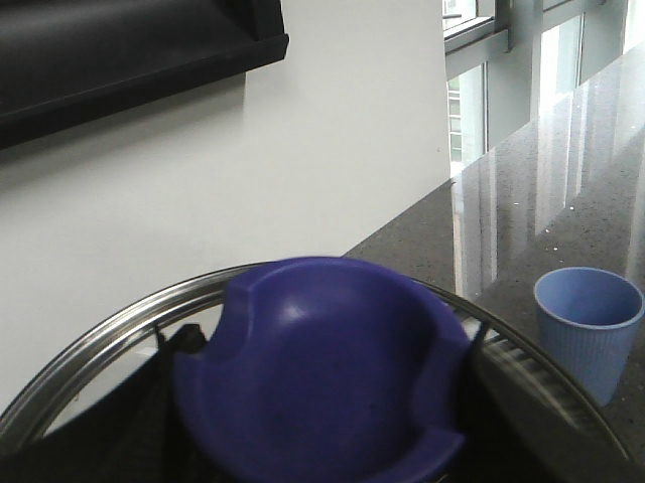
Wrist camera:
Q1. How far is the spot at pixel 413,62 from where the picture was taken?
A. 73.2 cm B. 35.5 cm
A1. A

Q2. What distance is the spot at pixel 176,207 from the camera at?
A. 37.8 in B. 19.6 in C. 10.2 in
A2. B

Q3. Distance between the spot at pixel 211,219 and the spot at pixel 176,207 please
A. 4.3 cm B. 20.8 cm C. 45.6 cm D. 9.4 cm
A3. A

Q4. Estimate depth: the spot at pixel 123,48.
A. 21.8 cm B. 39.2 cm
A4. B

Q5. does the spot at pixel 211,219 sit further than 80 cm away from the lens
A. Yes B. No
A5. B

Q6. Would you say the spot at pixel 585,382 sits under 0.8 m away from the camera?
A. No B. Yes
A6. B

